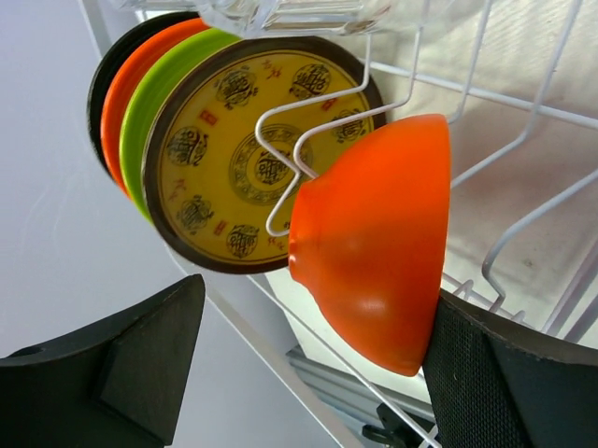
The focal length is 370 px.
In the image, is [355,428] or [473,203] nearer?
[473,203]

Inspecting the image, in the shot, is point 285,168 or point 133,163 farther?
point 285,168

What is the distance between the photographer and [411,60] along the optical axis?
0.654 feet

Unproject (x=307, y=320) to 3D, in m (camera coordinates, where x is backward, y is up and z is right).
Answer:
(-0.460, -0.113, 0.002)

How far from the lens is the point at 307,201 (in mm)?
138

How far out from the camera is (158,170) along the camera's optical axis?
0.185 m

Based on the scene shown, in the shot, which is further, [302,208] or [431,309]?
[302,208]

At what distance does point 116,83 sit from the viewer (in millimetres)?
200

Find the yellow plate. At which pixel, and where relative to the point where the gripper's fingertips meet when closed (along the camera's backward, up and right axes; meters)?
(224, 159), offset (-0.057, 0.058, -0.045)

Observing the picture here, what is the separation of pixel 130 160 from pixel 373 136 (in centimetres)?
13.6

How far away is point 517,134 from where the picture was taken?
0.576 feet

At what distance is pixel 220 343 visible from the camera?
512mm

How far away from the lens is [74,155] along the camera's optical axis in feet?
1.428

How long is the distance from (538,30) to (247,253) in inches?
7.57

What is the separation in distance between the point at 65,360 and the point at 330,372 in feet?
1.449

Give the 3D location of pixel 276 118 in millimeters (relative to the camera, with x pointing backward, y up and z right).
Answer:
(-203, 62, -17)

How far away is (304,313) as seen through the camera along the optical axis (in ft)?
1.511

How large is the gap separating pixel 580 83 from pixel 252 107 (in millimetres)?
149

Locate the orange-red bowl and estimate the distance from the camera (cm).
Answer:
(375, 243), 11.0 cm
